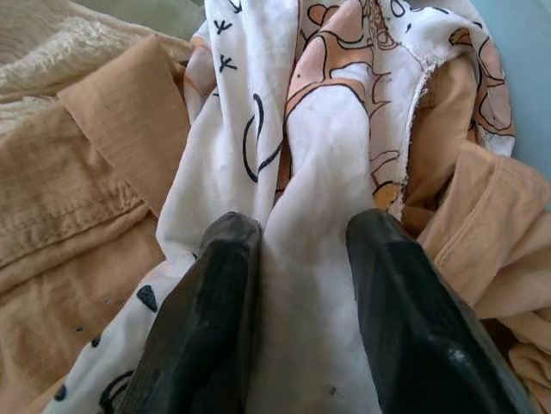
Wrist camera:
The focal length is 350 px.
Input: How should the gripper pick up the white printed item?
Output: Pinch a fold gently and lift slowly
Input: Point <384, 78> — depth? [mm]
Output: 131
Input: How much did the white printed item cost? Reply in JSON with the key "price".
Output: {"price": "can't tell from the photo"}
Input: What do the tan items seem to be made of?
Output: Woven fabric
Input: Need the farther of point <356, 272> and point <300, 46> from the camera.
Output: point <300, 46>
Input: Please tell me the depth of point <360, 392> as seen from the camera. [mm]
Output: 83
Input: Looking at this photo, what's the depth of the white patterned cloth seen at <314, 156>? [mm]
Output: 96
